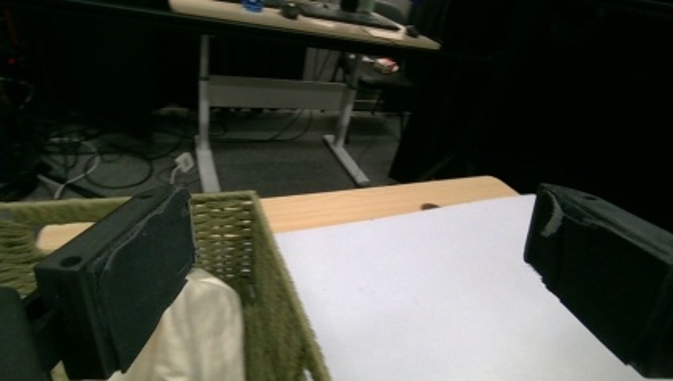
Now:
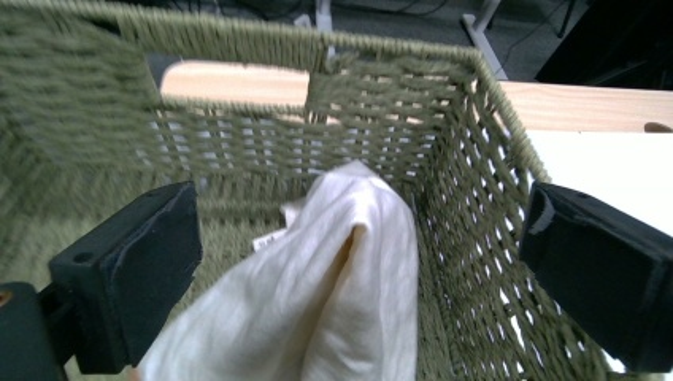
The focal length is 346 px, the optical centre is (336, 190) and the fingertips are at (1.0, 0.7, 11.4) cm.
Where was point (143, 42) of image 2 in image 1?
[29, 220]
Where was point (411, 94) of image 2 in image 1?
[221, 220]
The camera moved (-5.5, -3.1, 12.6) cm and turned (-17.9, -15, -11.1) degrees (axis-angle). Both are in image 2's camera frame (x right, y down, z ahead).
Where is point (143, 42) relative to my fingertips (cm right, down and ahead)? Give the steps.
In image 1: (29, 220)
Lens distortion: small
With the camera's turn undone = (29, 220) rotated by (17.9, 15, 11.1) degrees = (163, 70)
Disparity in y = 70 - 42 = 28 px
Pixels from centre = 70 - 190 = -120 px
Depth = (focal length × move down - pixels from centre × move ahead) / disparity = (346 × (-3.1) - (-120) × 12.6) / 28 = (-1072.6 - (-1512)) / 28 = 439.4 / 28 = 15.7 cm
Right of the camera ≈ -8.9 cm
Down from the camera ≈ -6.8 cm
Offset = (right, down, depth) - fingertips = (-8.9, -6.8, 15.7) - (1.0, 0.7, 11.4) = (-9.9, -7.5, 4.3) cm
If I closed now, would that point be between the fingertips? no
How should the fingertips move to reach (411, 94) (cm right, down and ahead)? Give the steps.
In image 1: (221, 220)
Lens distortion: small
With the camera's turn undone = (221, 220) rotated by (17.9, 15, 11.1) degrees = (321, 98)
Disparity in x = 321 - 411 = -90 px
Pixels from centre = 321 - 336 = -15 px
Depth = (focal length × move right - pixels from centre × move ahead) / disparity = (346 × (-5.5) - (-15) × 12.6) / (-90) = (-1903 - (-189)) / (-90) = -1714 / (-90) = 19.0 cm
Right of the camera = (x - centre x) × depth / focal length = (411 - 336) × 19.0 / 346 = 4.1 cm
Down from the camera = (y - centre y) × depth / focal length = (94 - 190) × 19.0 / 346 = -5.3 cm
Offset = (right, down, depth) - fingertips = (4.1, -5.3, 19.0) - (1.0, 0.7, 11.4) = (3.1, -6.0, 7.6) cm
If I closed now, would that point be between the fingertips? no
